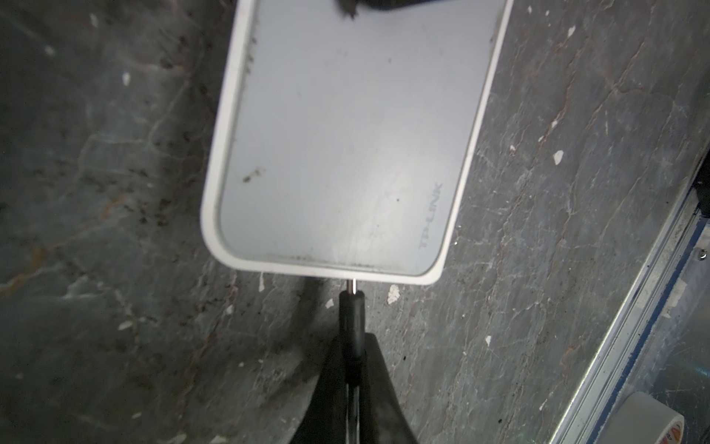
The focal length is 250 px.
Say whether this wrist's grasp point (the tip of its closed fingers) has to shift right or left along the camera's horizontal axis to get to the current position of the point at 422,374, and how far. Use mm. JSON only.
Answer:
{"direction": "right", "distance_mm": 33}

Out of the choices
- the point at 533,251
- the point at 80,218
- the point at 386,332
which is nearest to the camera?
the point at 80,218

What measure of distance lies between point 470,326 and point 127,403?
0.447ft

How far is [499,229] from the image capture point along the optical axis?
0.12 m

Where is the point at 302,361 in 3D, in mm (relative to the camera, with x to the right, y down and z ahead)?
(-19, 52, 91)

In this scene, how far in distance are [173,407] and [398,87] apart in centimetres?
11.3

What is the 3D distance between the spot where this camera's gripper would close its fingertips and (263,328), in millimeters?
34

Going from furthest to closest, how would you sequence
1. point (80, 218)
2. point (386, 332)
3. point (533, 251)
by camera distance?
point (533, 251), point (386, 332), point (80, 218)

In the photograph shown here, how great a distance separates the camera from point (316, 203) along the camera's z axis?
67 mm

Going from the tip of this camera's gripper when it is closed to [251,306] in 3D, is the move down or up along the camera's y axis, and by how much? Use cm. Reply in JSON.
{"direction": "up", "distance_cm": 2.2}

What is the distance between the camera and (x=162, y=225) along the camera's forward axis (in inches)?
2.66

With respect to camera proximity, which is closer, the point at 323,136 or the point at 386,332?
the point at 323,136

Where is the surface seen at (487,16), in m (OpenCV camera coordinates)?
(0.044, -0.060, 0.082)

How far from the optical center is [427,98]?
0.252 feet

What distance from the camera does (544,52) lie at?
4.52 inches

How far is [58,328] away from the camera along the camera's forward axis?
0.06 m

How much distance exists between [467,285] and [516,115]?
0.254 ft

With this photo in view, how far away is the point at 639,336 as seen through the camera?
8.53 inches

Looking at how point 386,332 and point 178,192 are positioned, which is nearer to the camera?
point 178,192

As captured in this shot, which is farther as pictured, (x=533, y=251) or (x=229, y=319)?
(x=533, y=251)

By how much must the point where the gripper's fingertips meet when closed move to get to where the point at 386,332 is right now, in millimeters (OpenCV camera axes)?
(14, -3, 11)

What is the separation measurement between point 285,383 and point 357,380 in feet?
0.10

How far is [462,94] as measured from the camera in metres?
0.08

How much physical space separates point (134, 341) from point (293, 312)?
4.4 centimetres

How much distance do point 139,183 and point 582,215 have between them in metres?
0.21

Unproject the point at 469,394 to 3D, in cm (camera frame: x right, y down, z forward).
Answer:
(6.3, 9.4, 13.6)

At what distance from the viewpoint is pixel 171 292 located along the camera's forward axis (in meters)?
0.07
